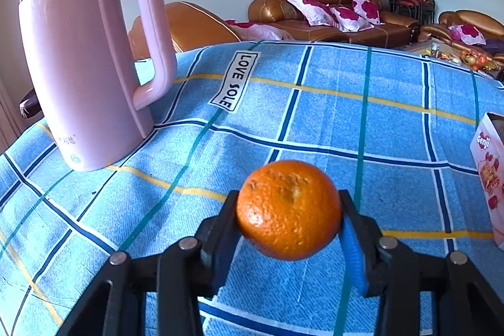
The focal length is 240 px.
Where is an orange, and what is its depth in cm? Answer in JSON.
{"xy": [287, 210], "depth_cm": 8.9}
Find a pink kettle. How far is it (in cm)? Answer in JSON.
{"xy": [92, 98], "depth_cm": 18.3}
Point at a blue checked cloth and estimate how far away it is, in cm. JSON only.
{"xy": [387, 122], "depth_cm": 25.4}
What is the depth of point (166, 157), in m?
0.223
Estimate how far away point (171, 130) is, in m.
0.253
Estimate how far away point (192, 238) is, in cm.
7.5
